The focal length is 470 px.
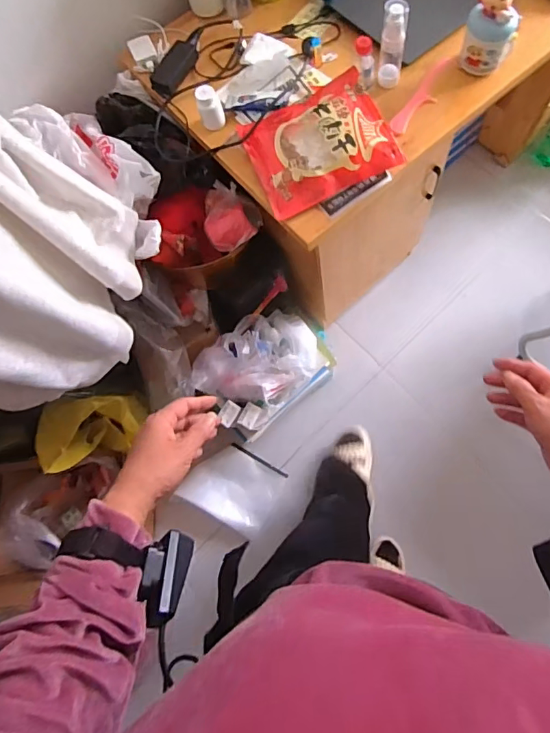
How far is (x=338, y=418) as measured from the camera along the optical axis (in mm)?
1547

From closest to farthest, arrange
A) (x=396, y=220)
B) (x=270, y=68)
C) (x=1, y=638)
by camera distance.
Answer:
1. (x=1, y=638)
2. (x=270, y=68)
3. (x=396, y=220)

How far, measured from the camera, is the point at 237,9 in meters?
0.89

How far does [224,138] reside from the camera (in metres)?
0.83

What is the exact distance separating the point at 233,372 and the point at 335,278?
0.34 metres

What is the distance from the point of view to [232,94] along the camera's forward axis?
85.9cm

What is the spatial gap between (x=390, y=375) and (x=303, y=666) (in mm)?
1302

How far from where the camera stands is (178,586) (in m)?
0.46

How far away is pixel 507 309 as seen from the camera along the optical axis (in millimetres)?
1541

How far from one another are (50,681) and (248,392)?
2.740 ft

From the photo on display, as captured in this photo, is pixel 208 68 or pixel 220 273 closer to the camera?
pixel 208 68

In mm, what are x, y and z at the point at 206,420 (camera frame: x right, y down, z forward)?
(-73, 55, 553)

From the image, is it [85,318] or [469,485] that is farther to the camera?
[469,485]

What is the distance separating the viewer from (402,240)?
1.28 meters

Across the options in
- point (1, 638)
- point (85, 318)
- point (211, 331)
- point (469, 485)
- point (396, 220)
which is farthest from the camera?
point (469, 485)

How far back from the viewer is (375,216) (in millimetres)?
960

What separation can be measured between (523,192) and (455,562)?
4.378 feet

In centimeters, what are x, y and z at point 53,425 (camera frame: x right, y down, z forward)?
(-51.6, 12.4, 121.0)

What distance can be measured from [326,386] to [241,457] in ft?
1.11

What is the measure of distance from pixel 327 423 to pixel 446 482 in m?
0.41

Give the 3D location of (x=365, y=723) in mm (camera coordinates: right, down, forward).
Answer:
(44, 160, 240)

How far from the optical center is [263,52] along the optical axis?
2.852ft

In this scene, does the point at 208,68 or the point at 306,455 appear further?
the point at 306,455
